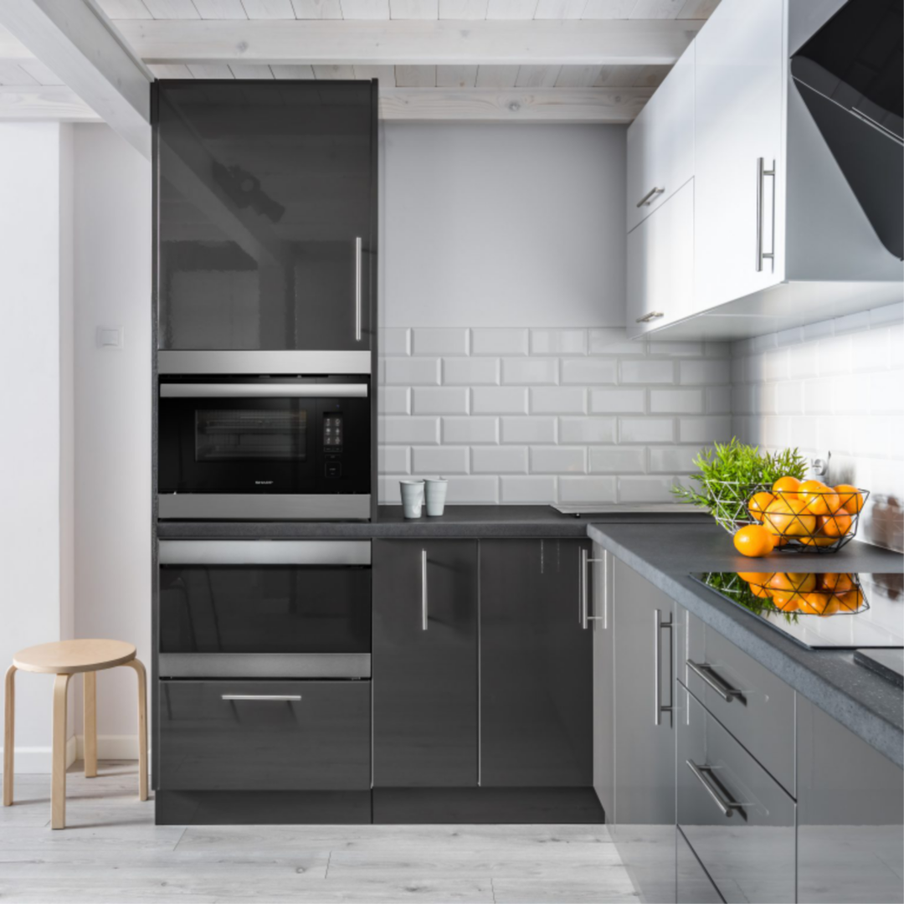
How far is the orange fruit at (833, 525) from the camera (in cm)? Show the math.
Opposite edges: (819, 523), (852, 523)
Physical span ≈ 7.7 cm
Span in pixels = 852 - 819 = 33 px
Focal length ≈ 840 px
Depth = focal length * physical span / span in pixels = 840 * 7.7 / 33 = 196.0 cm
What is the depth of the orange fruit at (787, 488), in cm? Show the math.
Opposite edges: (772, 487), (799, 486)
Physical span ≈ 6.5 cm
Span in pixels = sqrt((799 - 772)^2 + (487 - 486)^2) = 27 px
Depth = focal length * physical span / span in pixels = 840 * 6.5 / 27 = 202.2 cm
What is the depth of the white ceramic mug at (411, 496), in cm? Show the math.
Opposite edges: (411, 479), (411, 519)
Physical span ≈ 12.9 cm
Span in pixels = 519 - 479 = 40 px
Depth = focal length * physical span / span in pixels = 840 * 12.9 / 40 = 270.9 cm
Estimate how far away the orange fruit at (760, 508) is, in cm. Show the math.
Opposite edges: (769, 492), (753, 518)
Physical span ≈ 7.7 cm
Span in pixels = sqrt((769 - 753)^2 + (518 - 492)^2) = 31 px
Depth = focal length * physical span / span in pixels = 840 * 7.7 / 31 = 208.6 cm
